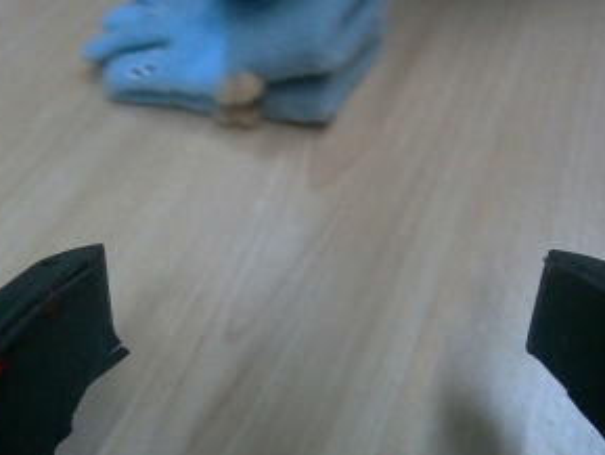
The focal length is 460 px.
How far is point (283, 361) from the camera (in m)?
0.123
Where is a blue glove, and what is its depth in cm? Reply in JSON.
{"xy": [275, 53], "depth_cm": 16.3}
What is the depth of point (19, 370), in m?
0.067
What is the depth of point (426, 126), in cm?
16.7
